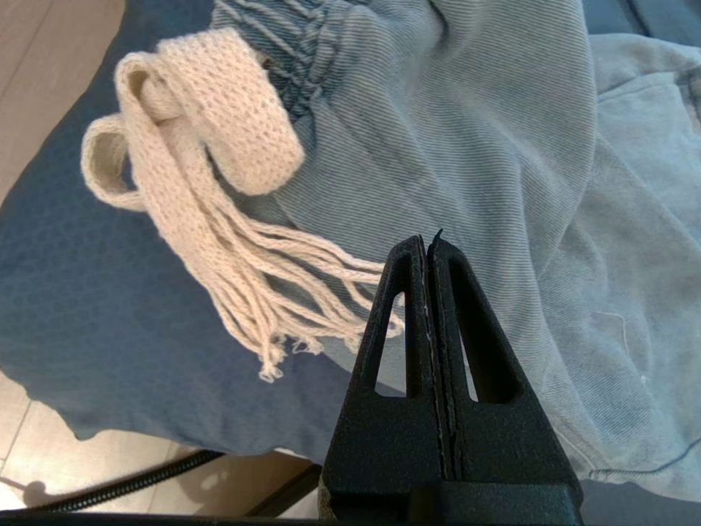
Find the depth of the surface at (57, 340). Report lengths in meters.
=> 0.250 meters.
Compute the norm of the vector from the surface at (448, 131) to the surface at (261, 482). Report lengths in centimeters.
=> Looks like 71.2 centimeters.
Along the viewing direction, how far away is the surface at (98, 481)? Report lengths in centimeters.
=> The depth is 69.2 centimeters.
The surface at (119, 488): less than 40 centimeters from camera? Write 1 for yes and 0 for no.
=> 0
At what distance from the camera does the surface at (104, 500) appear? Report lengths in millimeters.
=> It's 692 millimeters away.
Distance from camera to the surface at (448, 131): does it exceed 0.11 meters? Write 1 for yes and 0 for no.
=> 1
